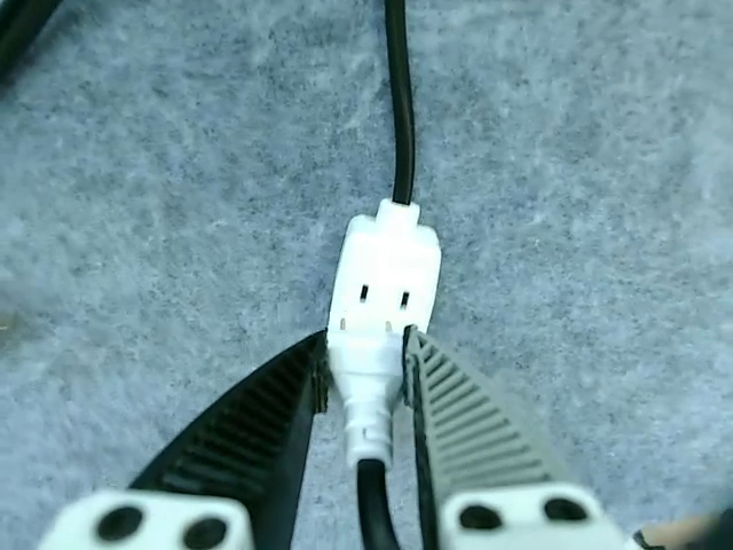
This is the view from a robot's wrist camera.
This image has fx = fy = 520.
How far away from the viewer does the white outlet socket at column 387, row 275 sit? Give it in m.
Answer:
0.146 meters
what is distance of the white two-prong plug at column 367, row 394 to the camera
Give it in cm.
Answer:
12.7 centimeters
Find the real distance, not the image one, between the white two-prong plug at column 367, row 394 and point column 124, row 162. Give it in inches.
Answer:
3.9 inches
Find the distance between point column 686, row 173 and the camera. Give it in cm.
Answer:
14.9 centimeters
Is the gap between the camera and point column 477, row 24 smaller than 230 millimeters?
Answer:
Yes
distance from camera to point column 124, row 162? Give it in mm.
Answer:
155 millimeters
